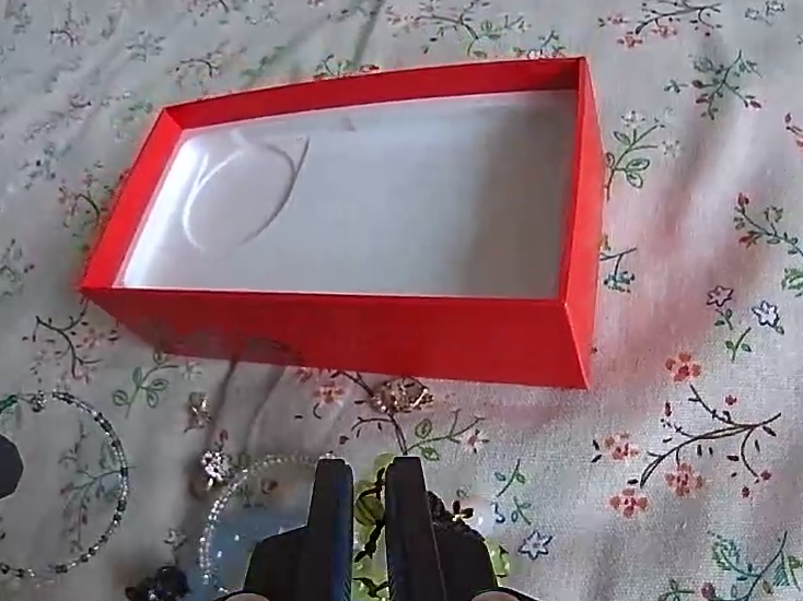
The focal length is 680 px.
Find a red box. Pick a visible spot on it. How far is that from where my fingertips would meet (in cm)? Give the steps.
Where the fingertips would meet: pixel (376, 492), depth ≈ 12.9 cm
Red box: pixel (236, 196), depth ≈ 25.7 cm
Ahead = object depth - fingertip depth = 25.7 - 12.9 = 12.8 cm
Right of the fingertips ≈ -5.3 cm
Down from the fingertips ≈ -8.0 cm
Total distance = √(ahead² + right² + down²) = √(12.8² + (-5.3)² + (-8.0)²) = 16.0 cm
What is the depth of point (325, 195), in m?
0.238
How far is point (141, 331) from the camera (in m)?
0.257
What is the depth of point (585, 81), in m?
0.192
